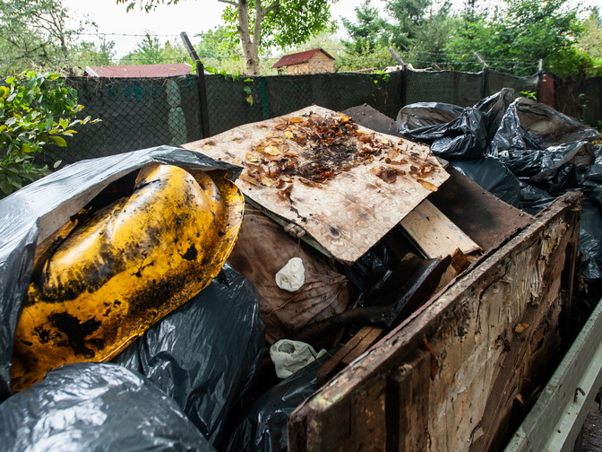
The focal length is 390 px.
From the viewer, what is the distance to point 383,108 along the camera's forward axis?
5907 millimetres

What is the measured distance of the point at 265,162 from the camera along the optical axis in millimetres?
2378

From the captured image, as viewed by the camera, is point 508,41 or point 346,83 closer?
point 346,83

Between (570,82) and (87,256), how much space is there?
11.9 m

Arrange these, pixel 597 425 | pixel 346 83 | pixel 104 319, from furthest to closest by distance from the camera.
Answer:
pixel 346 83, pixel 597 425, pixel 104 319

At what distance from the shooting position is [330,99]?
5.08 metres

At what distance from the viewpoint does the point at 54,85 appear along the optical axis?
2.30 m

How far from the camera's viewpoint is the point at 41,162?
9.77 ft

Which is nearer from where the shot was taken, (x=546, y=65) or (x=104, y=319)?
(x=104, y=319)

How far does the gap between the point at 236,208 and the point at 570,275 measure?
1539 mm

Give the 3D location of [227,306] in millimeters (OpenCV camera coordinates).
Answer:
(-260, 282, 1361)

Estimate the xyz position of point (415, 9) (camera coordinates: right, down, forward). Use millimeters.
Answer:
(6405, -12131, 21667)

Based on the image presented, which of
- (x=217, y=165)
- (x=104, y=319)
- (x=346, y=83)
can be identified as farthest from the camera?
(x=346, y=83)

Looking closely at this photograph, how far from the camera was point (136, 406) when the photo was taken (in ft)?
2.50

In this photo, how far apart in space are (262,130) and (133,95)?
1512 mm

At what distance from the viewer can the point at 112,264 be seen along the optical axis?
1073mm

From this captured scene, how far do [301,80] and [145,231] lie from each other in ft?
13.0

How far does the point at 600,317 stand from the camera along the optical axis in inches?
69.3

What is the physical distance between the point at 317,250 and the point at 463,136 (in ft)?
5.77

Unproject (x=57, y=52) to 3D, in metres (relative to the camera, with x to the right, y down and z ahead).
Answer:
(-12.28, -8.75, 19.62)

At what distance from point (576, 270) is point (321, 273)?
1.34 m

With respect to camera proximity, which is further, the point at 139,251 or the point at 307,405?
the point at 139,251

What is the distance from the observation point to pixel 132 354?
1.18 metres
